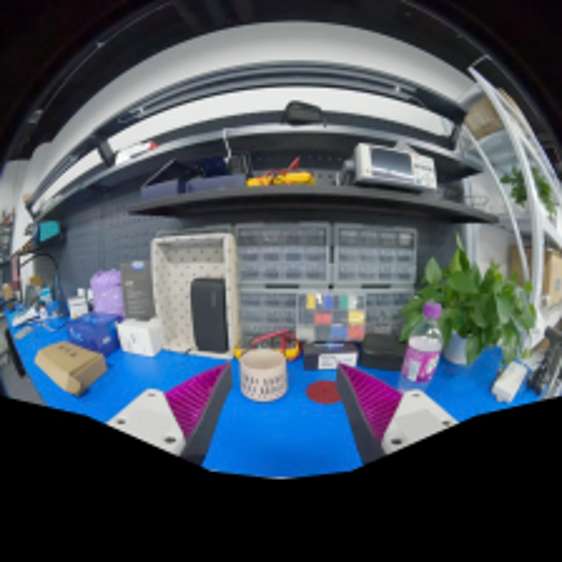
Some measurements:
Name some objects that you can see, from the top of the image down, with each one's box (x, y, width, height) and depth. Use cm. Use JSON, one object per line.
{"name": "beige storage bin", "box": [151, 233, 87, 126], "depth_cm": 63.5}
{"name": "purple bag", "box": [90, 268, 35, 51], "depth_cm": 60.6}
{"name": "black rectangular case", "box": [191, 278, 37, 76], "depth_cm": 56.2}
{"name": "pink plastic bottle", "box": [399, 301, 43, 90], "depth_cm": 25.7}
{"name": "white box", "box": [118, 319, 45, 37], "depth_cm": 54.4}
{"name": "red round coaster", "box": [306, 381, 35, 23], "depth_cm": 43.4}

